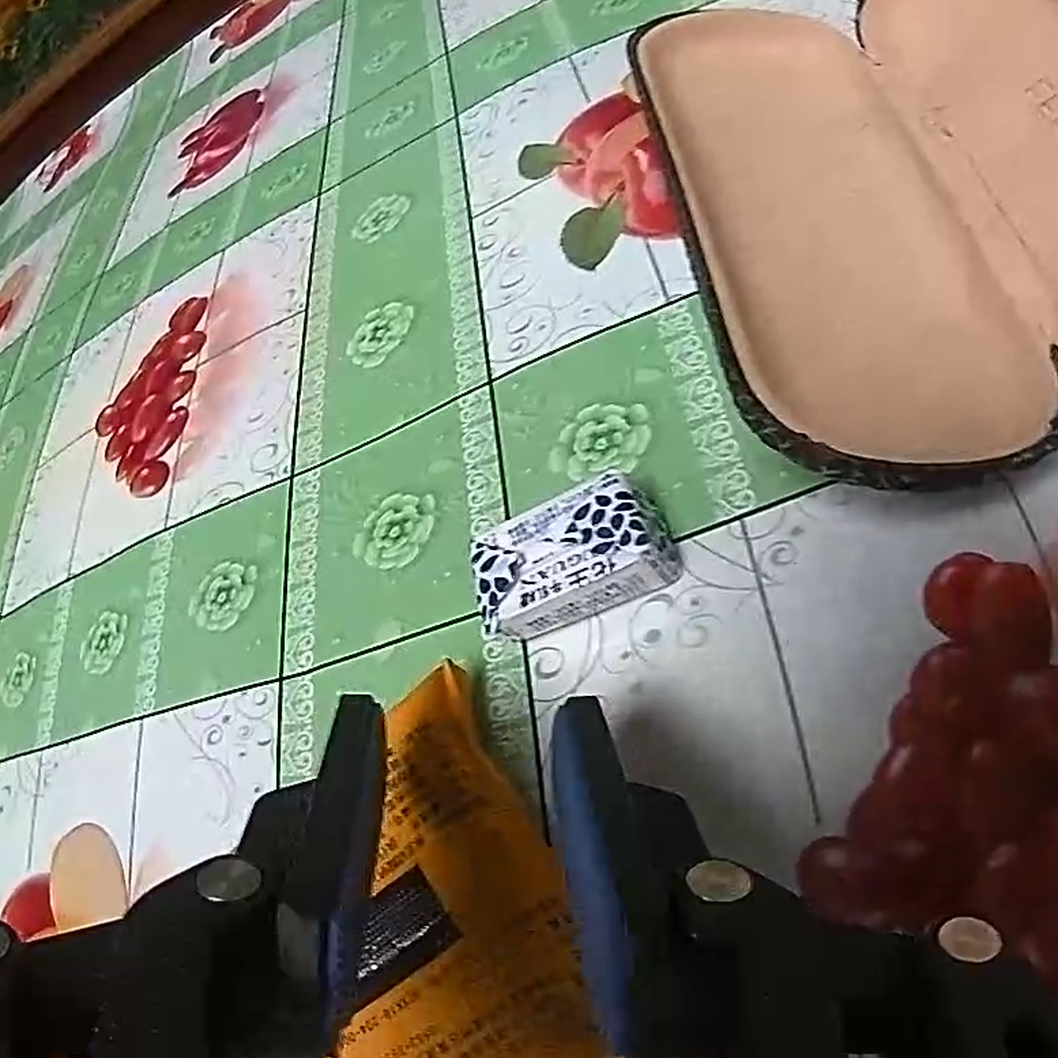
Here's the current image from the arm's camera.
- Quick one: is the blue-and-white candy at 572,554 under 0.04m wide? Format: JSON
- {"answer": true}
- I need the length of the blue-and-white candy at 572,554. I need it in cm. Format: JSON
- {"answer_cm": 3.7}
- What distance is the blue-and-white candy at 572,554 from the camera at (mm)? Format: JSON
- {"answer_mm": 148}
